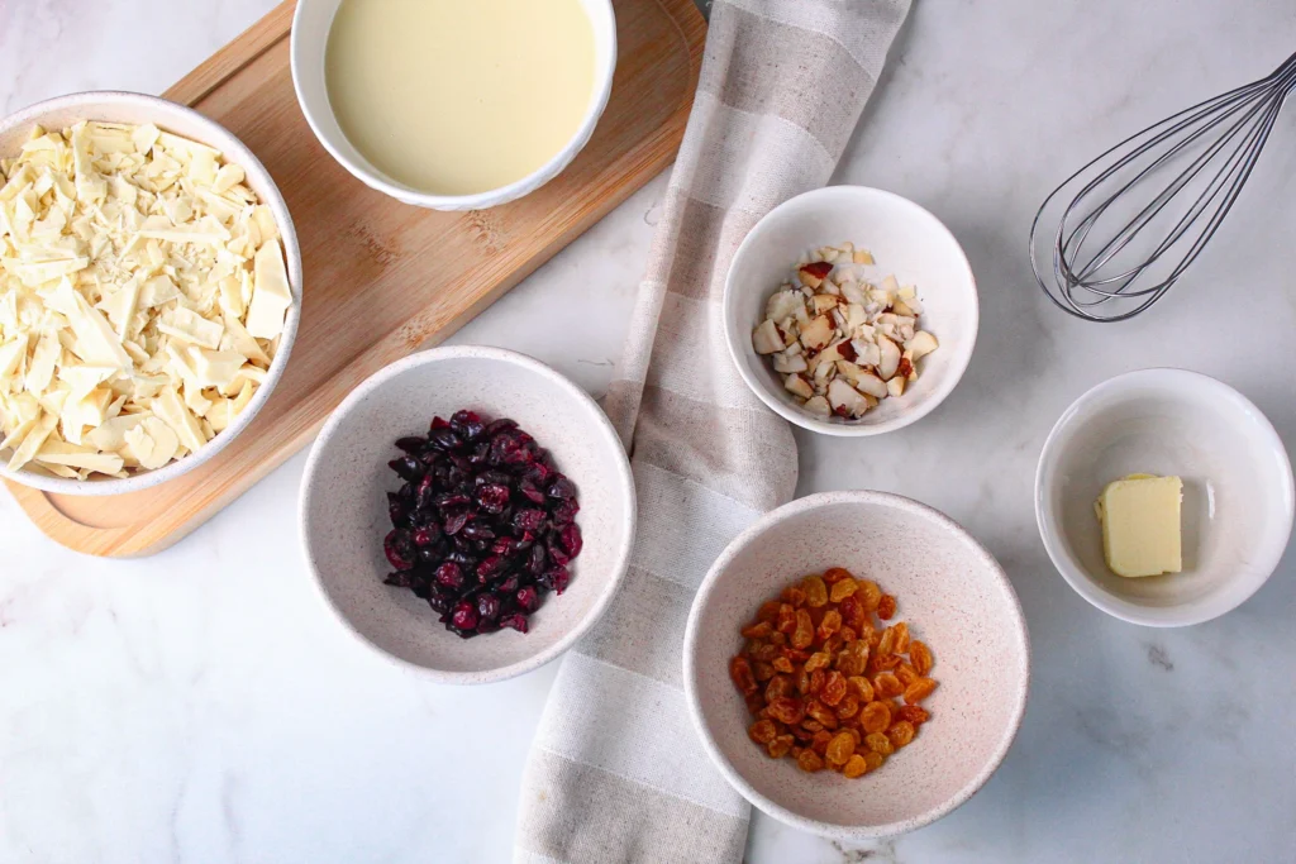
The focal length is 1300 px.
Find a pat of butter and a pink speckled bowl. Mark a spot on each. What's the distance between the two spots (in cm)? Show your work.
Pat of butter: at (1142, 525), depth ≈ 49.9 cm
Pink speckled bowl: at (930, 611), depth ≈ 50.6 cm
Gap in the image plane ≈ 8.7 cm
Depth gap = 50.6 − 49.9 = 0.7 cm
Distance = √(gap in the image plane² + depth gap²) = √(8.7² + 0.7²) = 8.7 cm
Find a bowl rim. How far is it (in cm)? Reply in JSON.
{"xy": [692, 663], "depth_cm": 46.4}
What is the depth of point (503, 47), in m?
0.50
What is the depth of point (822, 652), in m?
0.50
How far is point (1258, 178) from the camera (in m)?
0.54
